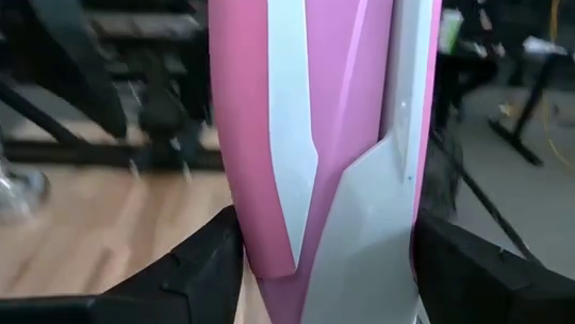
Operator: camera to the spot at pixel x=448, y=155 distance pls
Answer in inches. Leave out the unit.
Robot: 66.9
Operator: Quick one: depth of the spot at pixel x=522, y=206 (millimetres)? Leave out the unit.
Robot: 2270
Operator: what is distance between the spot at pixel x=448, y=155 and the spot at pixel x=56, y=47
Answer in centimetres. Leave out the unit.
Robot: 178.5
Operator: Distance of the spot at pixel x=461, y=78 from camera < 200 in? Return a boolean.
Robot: True
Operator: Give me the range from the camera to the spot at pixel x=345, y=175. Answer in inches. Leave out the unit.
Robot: 3.5
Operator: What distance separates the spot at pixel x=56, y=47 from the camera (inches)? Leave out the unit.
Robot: 6.7
